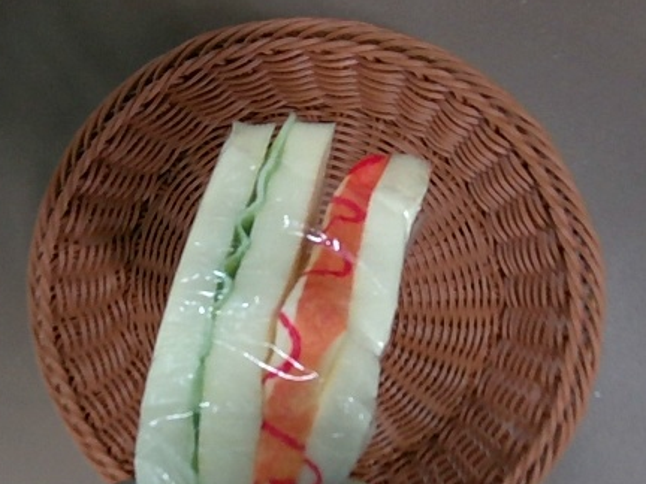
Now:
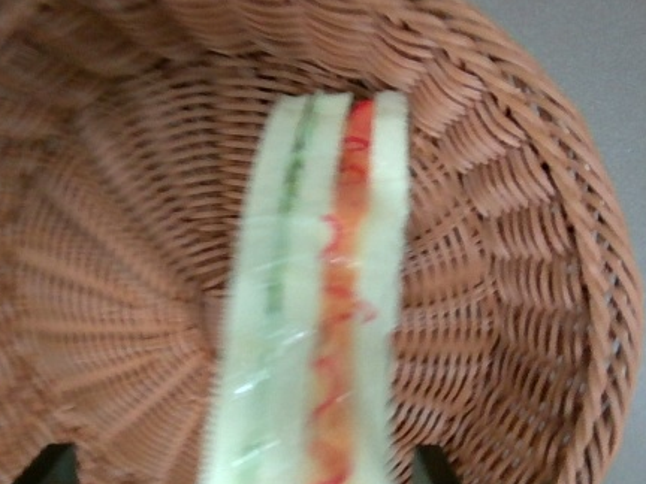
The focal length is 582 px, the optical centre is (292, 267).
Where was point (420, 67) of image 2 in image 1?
[436, 106]
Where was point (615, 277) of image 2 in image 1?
[580, 238]
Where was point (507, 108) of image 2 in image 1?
[496, 127]
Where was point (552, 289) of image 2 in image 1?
[539, 255]
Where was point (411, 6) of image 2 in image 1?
[429, 66]
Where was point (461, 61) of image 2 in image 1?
[463, 98]
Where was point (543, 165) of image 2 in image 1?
[523, 163]
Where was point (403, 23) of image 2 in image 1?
[424, 76]
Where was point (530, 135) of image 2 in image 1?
[512, 143]
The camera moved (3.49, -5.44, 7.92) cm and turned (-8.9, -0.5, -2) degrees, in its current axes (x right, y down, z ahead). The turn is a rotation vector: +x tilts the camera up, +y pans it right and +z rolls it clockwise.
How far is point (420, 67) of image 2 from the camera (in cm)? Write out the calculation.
In image 1: (436, 106)
Lens distortion: small
Without the rotation = (436, 106) rotated by (8.9, 0.5, 2) degrees = (457, 9)
Shift in y = 9 - 67 = -58 px
Pixels from centre = 9 - 267 = -258 px
Depth = (focal length · move down - pixels from centre · move ahead) / shift = (582 · (-5.44) - (-258) · 7.92) / (-58) = (-3166.08 - (-2043.36)) / (-58) = -1122.72 / (-58) = 19.4 cm
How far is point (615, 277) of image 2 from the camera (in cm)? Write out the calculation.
In image 1: (580, 238)
Lens distortion: small
Without the rotation = (580, 238) rotated by (8.9, 0.5, 2) degrees = (594, 156)
Shift in y = 156 - 277 = -121 px
Pixels from centre = 156 - 267 = -111 px
Depth = (focal length · move down - pixels from centre · move ahead) / shift = (582 · (-5.44) - (-111) · 7.92) / (-121) = (-3166.08 - (-879.12)) / (-121) = -2286.96 / (-121) = 18.9 cm
